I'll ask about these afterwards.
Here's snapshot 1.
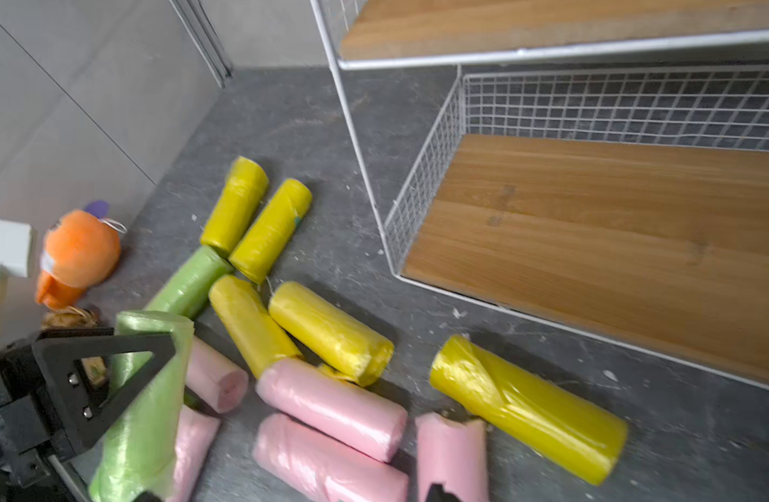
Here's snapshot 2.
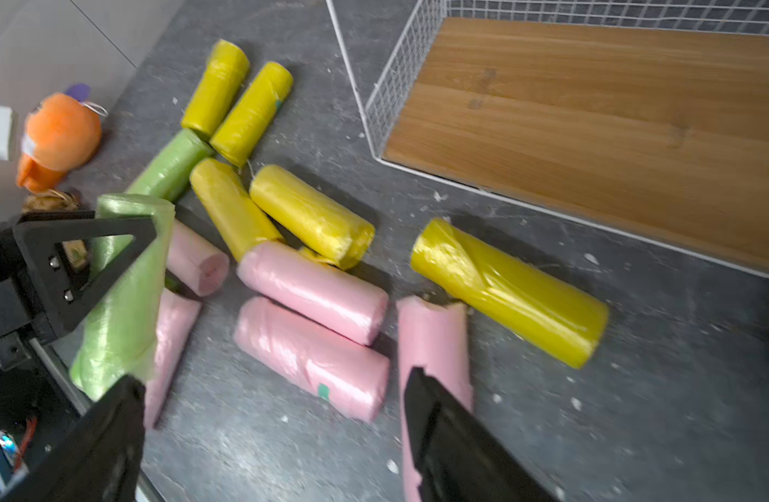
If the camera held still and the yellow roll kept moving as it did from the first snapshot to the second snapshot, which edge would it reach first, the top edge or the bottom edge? the top edge
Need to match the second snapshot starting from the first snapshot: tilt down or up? down
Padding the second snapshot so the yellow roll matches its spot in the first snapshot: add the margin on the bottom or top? top
